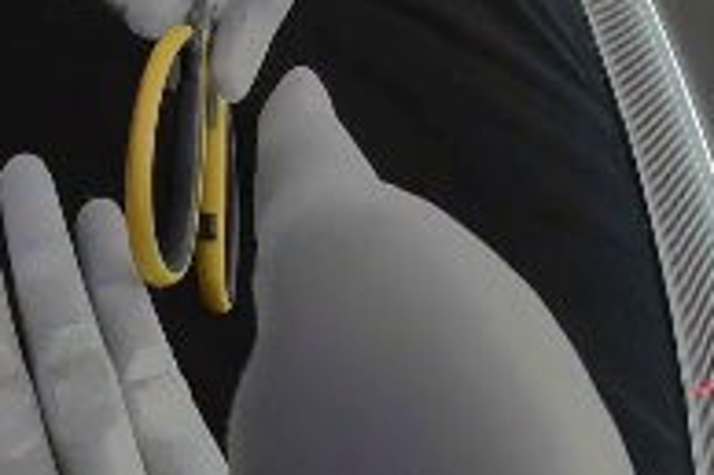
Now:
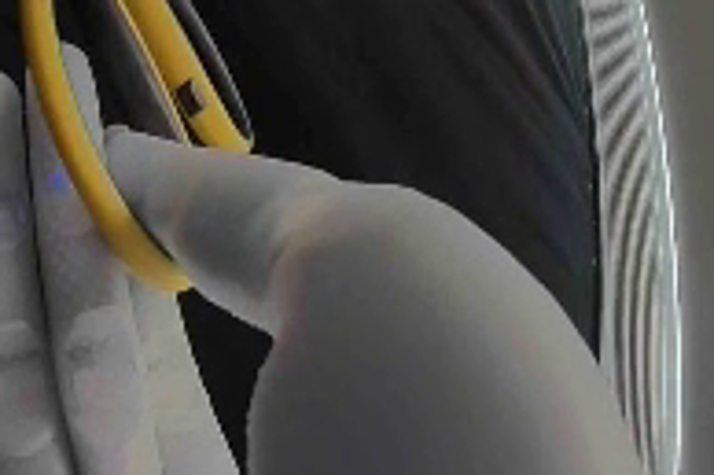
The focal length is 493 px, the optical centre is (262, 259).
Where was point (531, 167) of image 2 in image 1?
[561, 167]
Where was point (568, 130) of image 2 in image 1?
[589, 112]
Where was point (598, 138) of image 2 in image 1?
[618, 101]
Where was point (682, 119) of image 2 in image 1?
[694, 51]
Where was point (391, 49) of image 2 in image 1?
[402, 125]
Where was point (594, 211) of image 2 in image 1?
[632, 176]
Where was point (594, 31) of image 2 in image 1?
out of view
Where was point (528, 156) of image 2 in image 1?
[555, 158]
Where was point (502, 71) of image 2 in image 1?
[511, 87]
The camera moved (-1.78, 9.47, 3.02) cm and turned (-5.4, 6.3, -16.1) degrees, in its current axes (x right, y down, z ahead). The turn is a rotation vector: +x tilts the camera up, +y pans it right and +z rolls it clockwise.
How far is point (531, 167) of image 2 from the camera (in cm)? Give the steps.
Same point in image 1: (561, 167)
Lens distortion: too large to triangulate
Estimated depth ≈ 113.2 cm
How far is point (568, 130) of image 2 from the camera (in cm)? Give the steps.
Same point in image 1: (589, 112)
Lens distortion: too large to triangulate
Estimated depth ≈ 129.0 cm
